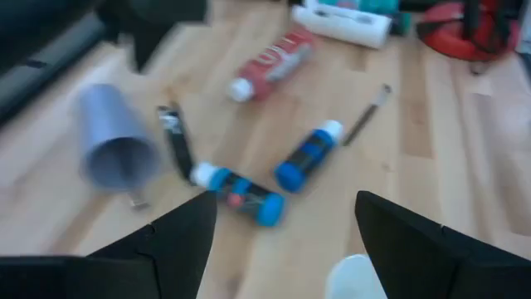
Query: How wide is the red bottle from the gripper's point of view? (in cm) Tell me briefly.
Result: Maybe 4.6 centimetres.
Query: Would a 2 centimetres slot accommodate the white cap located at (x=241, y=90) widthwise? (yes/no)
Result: No.
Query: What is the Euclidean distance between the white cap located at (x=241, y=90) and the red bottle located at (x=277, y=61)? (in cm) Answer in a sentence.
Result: The distance is about 6.8 centimetres.
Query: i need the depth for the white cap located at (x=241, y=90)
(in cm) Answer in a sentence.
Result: It's 35.7 centimetres away.
